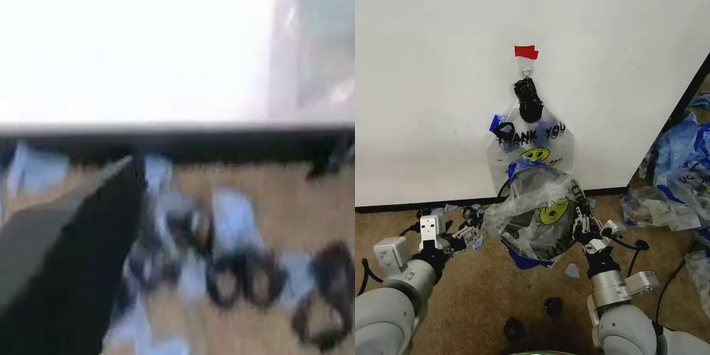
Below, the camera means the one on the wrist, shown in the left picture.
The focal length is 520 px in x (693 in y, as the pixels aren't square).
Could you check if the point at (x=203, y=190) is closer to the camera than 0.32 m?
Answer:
No.
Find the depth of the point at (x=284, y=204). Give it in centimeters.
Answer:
Close to 59.0 cm.
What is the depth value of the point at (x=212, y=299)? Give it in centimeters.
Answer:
That's 54.5 cm.
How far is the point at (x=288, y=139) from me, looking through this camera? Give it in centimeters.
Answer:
That's 58.6 cm.
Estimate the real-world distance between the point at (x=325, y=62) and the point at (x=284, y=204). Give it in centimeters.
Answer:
Straight line: 21.7 cm.
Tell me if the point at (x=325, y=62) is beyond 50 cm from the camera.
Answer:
No.
